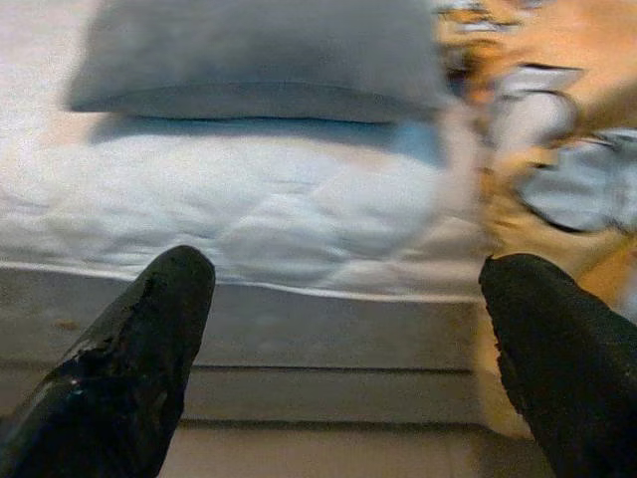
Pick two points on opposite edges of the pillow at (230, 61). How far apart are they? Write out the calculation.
Physical size ≈ 33.8 cm
Edges: (83, 61), (438, 61)
Size in the image = 438 - 83 = 355 px
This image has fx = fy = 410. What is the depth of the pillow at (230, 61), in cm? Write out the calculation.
Distance from the camera = focal length · physical size / size in the image = 410 · 33.8 / 355 = 39.0 cm
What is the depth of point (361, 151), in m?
0.411
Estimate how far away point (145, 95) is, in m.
0.395
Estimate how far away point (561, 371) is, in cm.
7.1
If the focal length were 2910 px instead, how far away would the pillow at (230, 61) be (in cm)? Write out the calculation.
Distance from the camera = focal length · physical size / size in the image = 2910 · 33.8 / 355 = 277.1 cm
